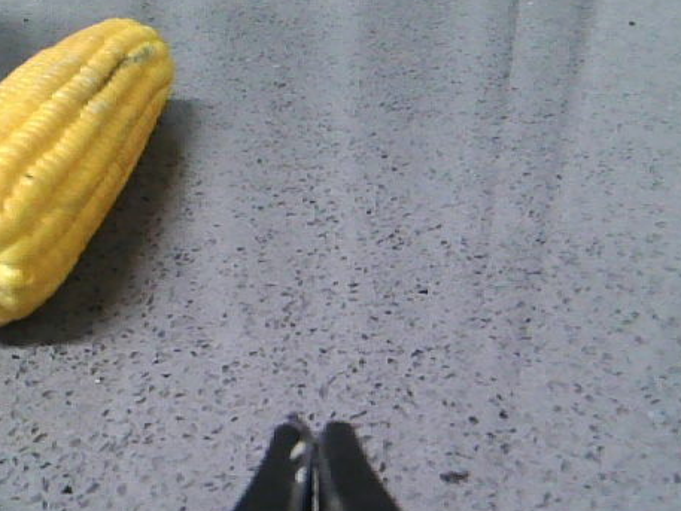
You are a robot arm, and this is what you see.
[request] How far off is the corn seen at 26,175 from whoever took this picture in centimeters? Roughly is fine.
[reply] The depth is 18 cm.
[request] Could you check if pixel 27,267 is closer to the camera than 11 cm? Return a boolean.
[reply] False
[request] Estimate how far from the lens pixel 574,280 is. (Unit: centimeters) Roughly is fine.
[reply] About 22 cm from the camera.
[request] Depth of pixel 249,240 from the viewer in centimeters? Roughly is fine.
[reply] About 23 cm.
[request] Check: pixel 356,425 nearer than 9 cm to camera? Return a boolean.
[reply] False
[request] Which sits further from the lens, pixel 660,310 or pixel 105,42?
[reply] Looks like pixel 105,42.
[request] How far away from the viewer does pixel 663,140 sit in centimeters? Roughly is fine.
[reply] Approximately 29 cm.
